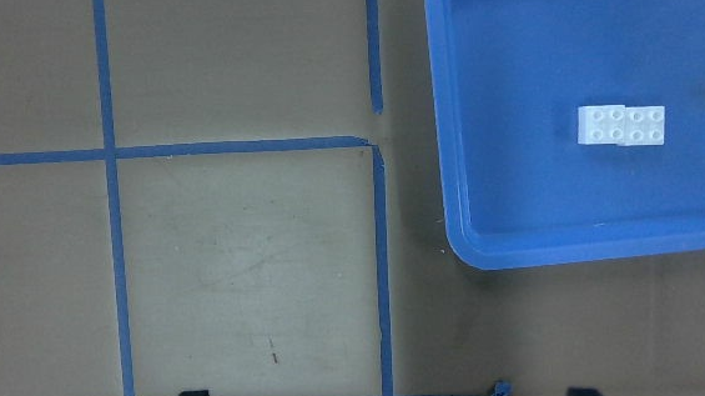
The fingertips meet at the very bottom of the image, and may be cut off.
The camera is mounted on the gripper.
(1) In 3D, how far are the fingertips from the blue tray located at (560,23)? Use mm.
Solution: approximately 428 mm
